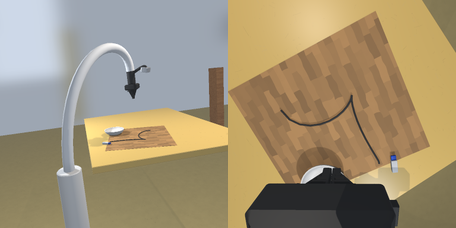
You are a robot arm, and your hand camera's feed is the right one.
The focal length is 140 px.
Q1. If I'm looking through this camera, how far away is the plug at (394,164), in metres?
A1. About 0.351 m.

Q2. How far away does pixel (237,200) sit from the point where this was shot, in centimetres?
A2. About 39.6 cm.

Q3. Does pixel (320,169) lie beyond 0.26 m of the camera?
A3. Yes.

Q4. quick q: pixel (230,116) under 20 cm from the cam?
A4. No.

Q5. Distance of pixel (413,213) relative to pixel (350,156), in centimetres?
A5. About 148.8 cm.

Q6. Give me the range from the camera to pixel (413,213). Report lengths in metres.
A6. About 1.388 m.

